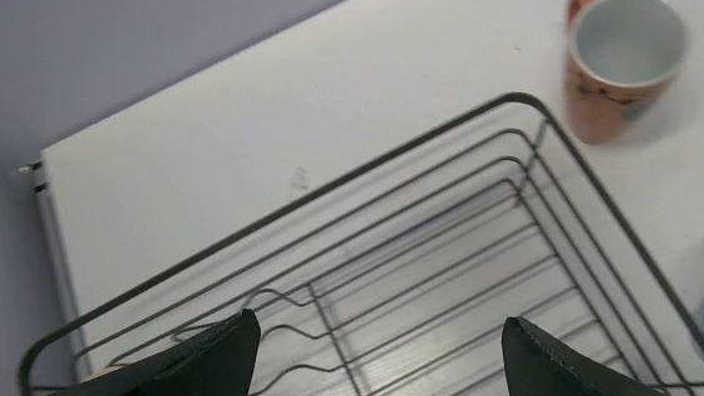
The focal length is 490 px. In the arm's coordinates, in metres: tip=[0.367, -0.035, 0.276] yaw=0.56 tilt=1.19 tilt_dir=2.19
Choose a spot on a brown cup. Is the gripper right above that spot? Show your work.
Brown cup: at (628, 39)
Spot straight below the gripper: (441, 387)
Gap right in the picture ≈ 0.156 m
Gap up in the picture ≈ 0.257 m
Picture right, in the arm's axes = (cos(yaw), sin(yaw)) = (cos(0.56), sin(0.56)) = (0.847, 0.531)
Picture up, in the arm's axes = (-sin(yaw), cos(yaw)) = (-0.531, 0.847)
Move = gap right × picture right + gap up × picture up = 0.156 × (0.847, 0.531) + 0.257 × (-0.531, 0.847) = (-0.004, 0.301) m
New position = tip + move = (0.367, -0.035) + (-0.004, 0.301) = (0.363, 0.266) m
Distance to move = √((-0.004)² + 0.301²) = 0.301 m
Lined up (within 0.02 m)? 0.301 ≥ 0.02, so no
